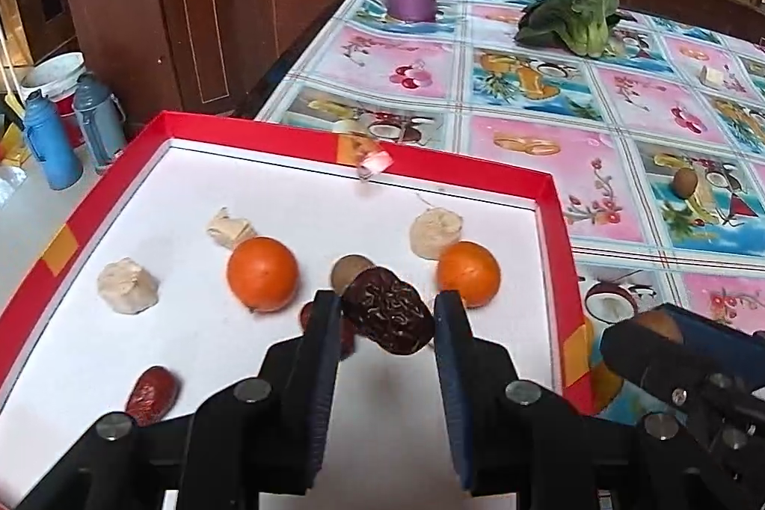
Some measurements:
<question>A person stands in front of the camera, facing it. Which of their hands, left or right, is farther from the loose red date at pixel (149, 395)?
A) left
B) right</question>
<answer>A)</answer>
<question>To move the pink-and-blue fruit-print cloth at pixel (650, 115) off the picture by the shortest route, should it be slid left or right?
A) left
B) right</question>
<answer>B)</answer>
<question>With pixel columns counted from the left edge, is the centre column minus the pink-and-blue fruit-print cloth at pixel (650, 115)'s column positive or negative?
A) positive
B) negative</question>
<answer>B)</answer>
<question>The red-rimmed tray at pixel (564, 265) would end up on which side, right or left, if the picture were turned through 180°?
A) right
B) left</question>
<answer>B)</answer>
